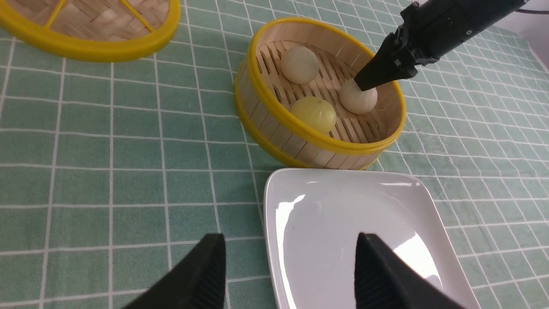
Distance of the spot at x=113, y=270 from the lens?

That's 32.8 cm.

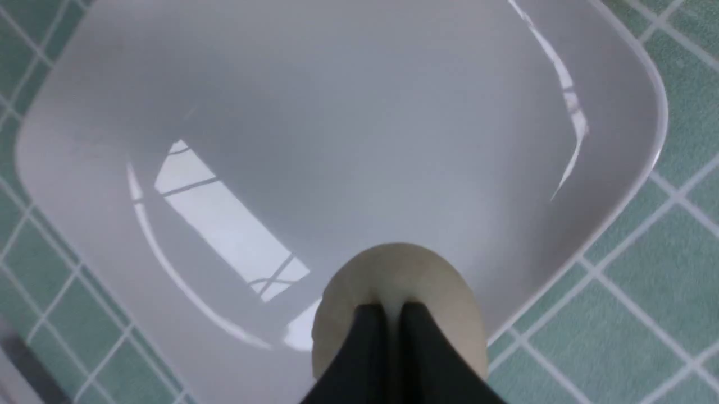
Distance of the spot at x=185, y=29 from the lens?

That's 24.8 cm.

